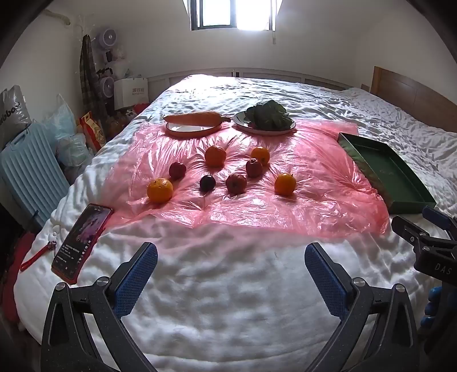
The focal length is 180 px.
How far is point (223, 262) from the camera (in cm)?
18.4
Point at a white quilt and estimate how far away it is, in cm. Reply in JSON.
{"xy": [229, 298], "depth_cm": 15.5}
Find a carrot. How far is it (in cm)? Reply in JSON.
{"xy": [203, 118], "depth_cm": 47.2}
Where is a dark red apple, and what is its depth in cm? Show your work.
Pixel: (235, 184)
Opposite edges: (225, 184), (246, 184)
Size in pixels = 246 - 225 = 21 px
True size ≈ 3.3 cm
Distance = focal length * true size / size in pixels = 180 * 3.3 / 21 = 28.3 cm
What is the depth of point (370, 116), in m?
0.752
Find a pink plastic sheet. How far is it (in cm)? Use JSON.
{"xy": [334, 200], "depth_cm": 24.8}
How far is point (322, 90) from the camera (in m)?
1.139
